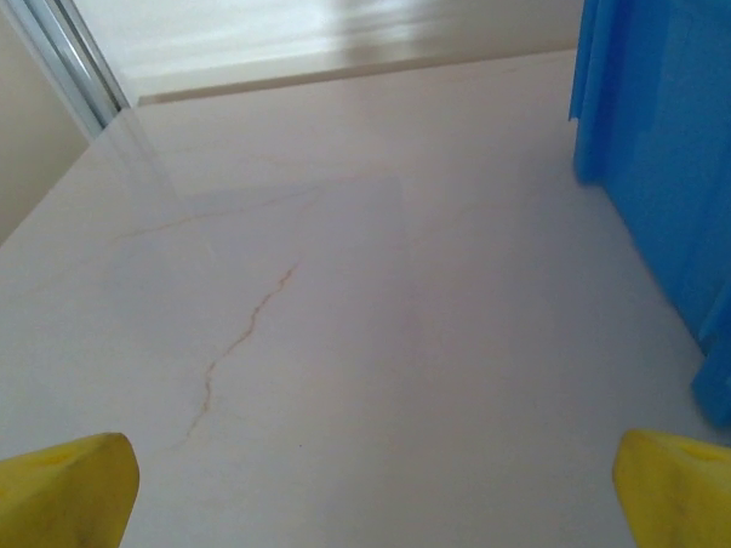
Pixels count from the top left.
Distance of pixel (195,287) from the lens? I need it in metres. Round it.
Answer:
Looks like 0.25 m.
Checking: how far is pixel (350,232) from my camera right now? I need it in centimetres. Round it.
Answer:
The camera is 26 cm from pixel (350,232).
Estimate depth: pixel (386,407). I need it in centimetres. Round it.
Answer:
Its depth is about 18 cm.
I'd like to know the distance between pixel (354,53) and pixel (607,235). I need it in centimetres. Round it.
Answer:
Close to 29 cm.
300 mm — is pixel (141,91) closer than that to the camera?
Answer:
No
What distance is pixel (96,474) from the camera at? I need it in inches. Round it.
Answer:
Depth: 3 in.
